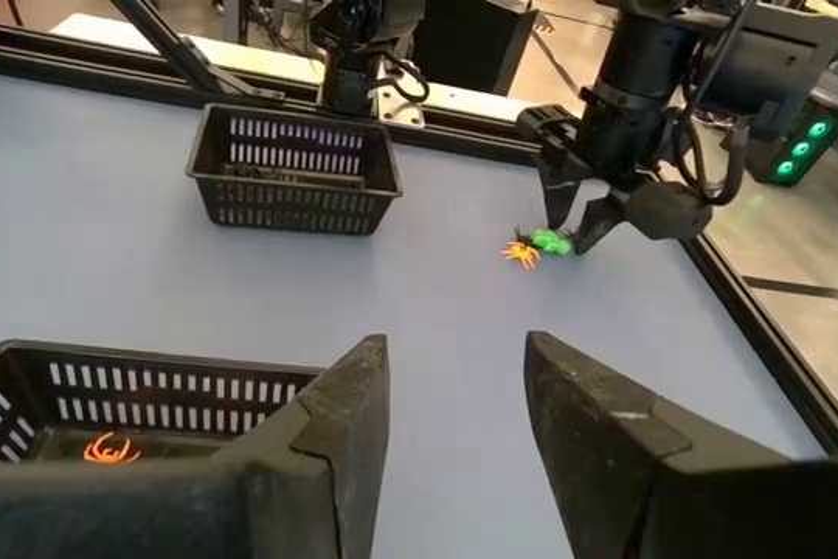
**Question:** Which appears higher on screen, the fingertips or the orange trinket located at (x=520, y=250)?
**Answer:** The orange trinket located at (x=520, y=250).

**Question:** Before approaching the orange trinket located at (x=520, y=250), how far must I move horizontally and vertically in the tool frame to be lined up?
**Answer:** 9.3cm right; 8.2cm down.

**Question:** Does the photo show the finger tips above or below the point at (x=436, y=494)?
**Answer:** Above.

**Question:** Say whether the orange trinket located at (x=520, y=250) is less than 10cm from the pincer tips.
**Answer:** Nope.

